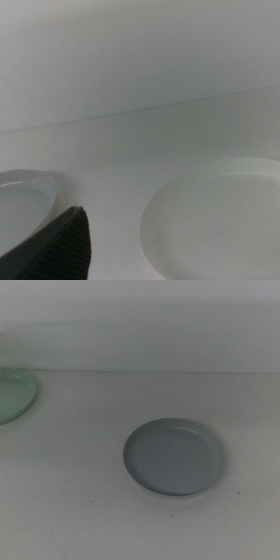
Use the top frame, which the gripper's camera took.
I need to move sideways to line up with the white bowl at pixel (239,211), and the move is 58 millimeters to the right.
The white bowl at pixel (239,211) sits 359 millimeters from the camera.
